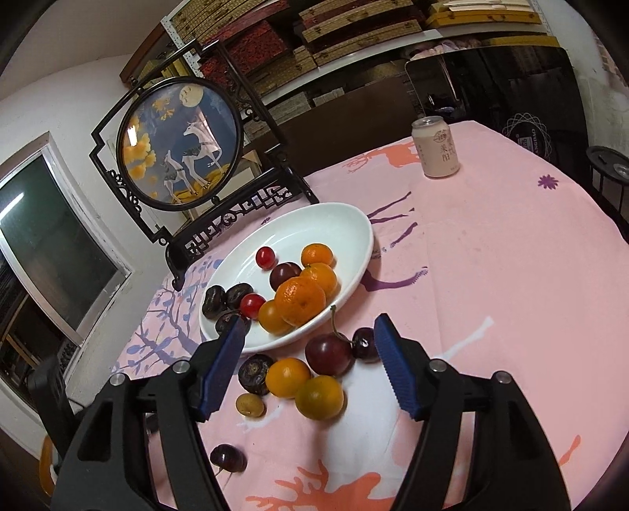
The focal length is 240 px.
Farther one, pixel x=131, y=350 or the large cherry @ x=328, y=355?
pixel x=131, y=350

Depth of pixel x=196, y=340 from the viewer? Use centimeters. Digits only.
32.1

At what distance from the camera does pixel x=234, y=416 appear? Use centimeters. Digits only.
19.7

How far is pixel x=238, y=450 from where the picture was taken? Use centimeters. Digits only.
15.7

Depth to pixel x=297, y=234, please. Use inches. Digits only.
15.2

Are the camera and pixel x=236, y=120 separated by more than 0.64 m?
No

